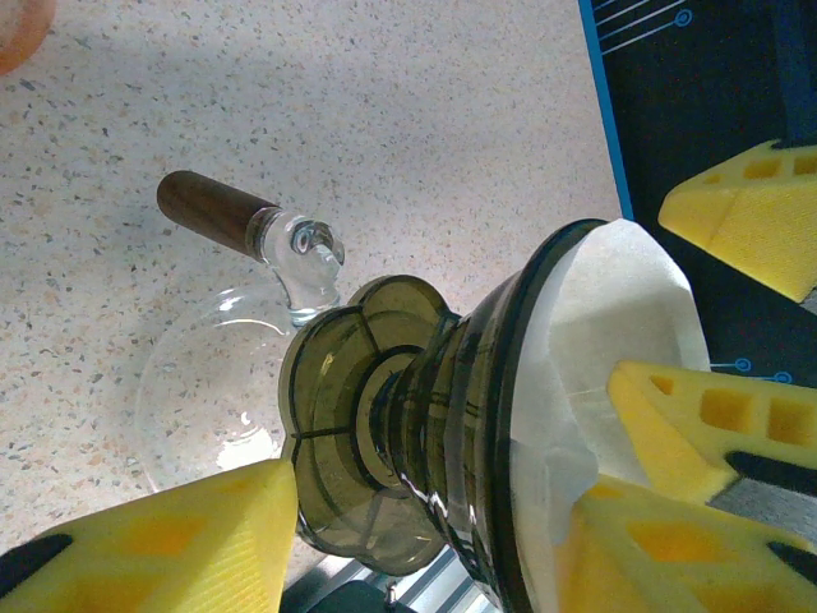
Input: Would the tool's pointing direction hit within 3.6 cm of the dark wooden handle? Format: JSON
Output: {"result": false}
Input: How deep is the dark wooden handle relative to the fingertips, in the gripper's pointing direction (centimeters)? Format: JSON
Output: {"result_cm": 9.8}
